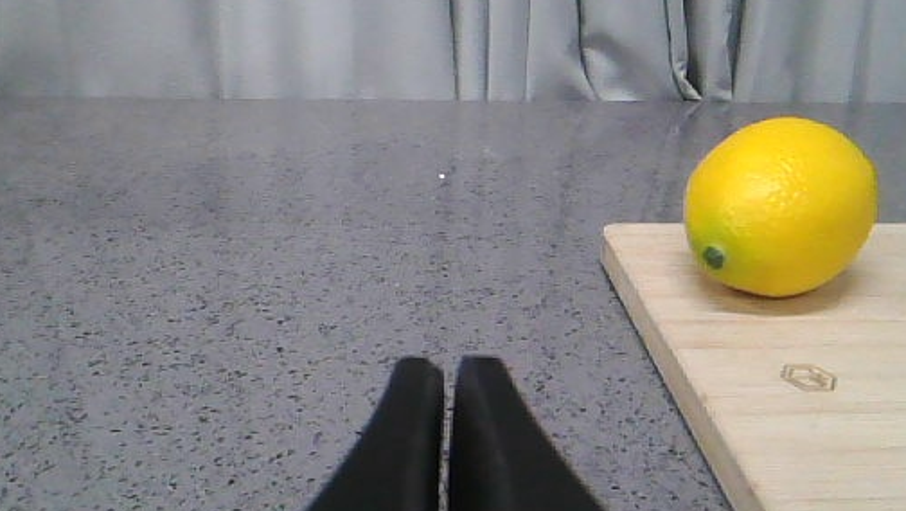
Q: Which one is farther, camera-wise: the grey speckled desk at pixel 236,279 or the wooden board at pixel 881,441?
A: Farther: the grey speckled desk
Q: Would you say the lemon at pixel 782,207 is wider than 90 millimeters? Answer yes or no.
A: no
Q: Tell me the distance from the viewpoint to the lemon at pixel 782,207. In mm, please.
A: It's 326 millimeters away.
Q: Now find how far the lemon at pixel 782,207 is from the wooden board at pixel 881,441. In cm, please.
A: About 9.0 centimeters apart.
